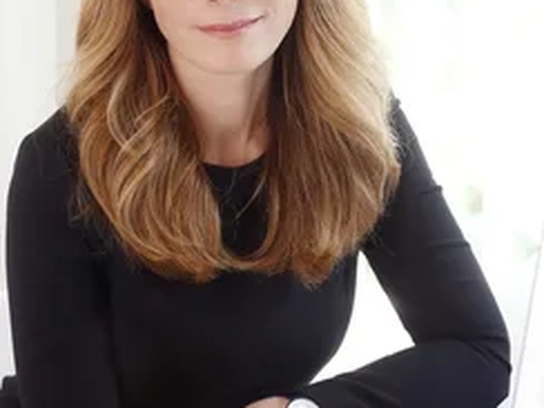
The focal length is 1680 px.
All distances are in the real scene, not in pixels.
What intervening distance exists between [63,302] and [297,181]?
270 mm

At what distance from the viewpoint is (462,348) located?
1.53m

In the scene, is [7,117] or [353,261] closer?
[353,261]

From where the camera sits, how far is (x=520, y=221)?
2683mm

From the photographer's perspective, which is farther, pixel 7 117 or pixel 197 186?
pixel 7 117

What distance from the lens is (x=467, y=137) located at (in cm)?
276

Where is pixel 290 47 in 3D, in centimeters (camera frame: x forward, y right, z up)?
(162, 2, 15)

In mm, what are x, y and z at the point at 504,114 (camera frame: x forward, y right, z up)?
(2665, 368, 141)

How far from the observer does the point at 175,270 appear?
1.50 m

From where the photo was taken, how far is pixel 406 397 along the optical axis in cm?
146

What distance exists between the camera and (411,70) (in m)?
2.85

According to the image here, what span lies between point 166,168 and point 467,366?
1.06 ft

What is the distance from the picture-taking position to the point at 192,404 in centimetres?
154

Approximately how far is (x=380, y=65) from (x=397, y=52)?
3.96 ft

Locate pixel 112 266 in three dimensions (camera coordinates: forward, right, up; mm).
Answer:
(1485, -141, -55)

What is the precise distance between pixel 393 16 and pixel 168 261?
147cm

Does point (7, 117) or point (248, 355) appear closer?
point (248, 355)

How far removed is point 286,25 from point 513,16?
112cm

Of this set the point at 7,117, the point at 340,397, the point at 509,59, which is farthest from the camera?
the point at 7,117

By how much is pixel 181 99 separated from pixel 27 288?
25 cm

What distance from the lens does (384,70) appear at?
169 centimetres

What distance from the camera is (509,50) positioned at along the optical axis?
103 inches

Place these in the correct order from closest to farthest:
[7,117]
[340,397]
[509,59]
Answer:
1. [340,397]
2. [509,59]
3. [7,117]
